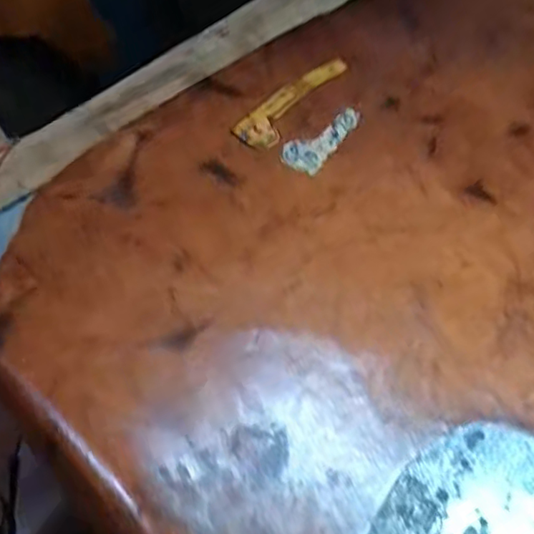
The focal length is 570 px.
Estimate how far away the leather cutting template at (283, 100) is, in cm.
75.3
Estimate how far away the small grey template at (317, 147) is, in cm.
71.2
